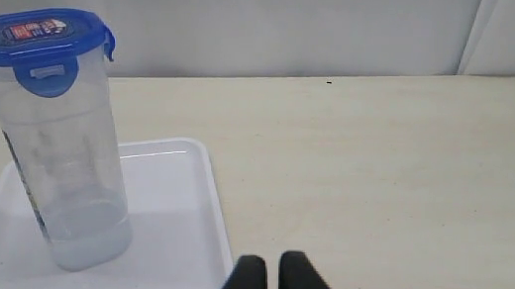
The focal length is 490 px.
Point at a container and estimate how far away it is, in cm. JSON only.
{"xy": [38, 60], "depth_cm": 28.6}
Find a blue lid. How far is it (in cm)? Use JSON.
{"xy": [31, 41], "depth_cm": 29.6}
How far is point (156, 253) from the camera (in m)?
0.402
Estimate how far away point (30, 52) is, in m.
0.283
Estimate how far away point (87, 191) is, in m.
0.364
